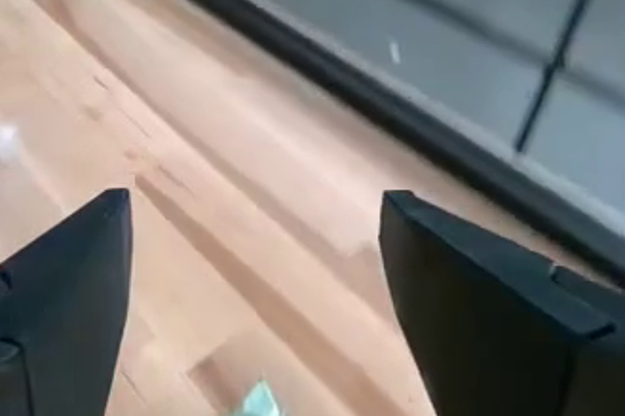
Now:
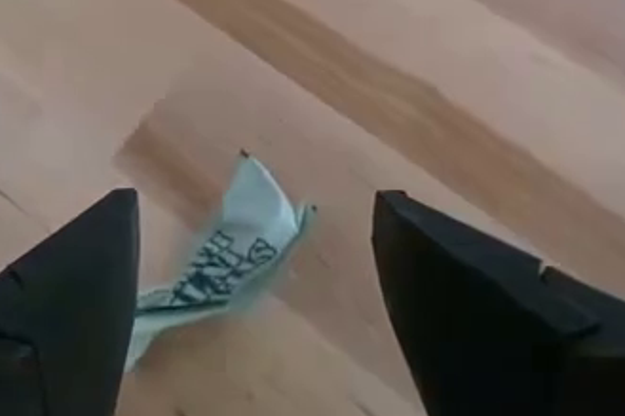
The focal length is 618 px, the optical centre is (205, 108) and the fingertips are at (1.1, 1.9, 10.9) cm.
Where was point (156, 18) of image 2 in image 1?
[227, 303]
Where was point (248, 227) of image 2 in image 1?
out of view
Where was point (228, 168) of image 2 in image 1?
[249, 385]
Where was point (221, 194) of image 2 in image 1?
[242, 399]
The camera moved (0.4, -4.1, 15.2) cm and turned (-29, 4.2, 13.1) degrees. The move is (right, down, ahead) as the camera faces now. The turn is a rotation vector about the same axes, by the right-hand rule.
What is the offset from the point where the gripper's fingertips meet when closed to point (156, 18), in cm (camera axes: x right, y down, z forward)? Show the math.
Match in image 1: (227, 303)
Lens distortion: small, but there's too little parallax to triangulate reliably
Depth ≈ 16.1 cm
Right of the camera = (x − centre x) × depth / focal length = (156 − 205) × 16.1 / 618 = -1.3 cm
Down from the camera = (y − centre y) × depth / focal length = (18 − 108) × 16.1 / 618 = -2.3 cm
From the fingertips = (right, down, depth) − fingertips = (-1.3, -2.3, 16.1) − (1.1, 1.9, 10.9) = (-2.4, -4.2, 5.2) cm
Would closing now pinch that exact spot? no
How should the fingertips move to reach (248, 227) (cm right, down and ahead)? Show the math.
Match in image 1: out of view, so can't triangulate
Depth ≈ 13.6 cm
Right of the camera = (x − centre x) × depth / focal length = (248 − 205) × 13.6 / 618 = 0.9 cm
Down from the camera = (y − centre y) × depth / focal length = (227 − 108) × 13.6 / 618 = 2.6 cm
From the fingertips = (right, down, depth) − fingertips = (0.9, 2.6, 13.6) − (1.1, 1.9, 10.9) = (-0.2, 0.7, 2.7) cm
Would closing now pinch that exact spot? no
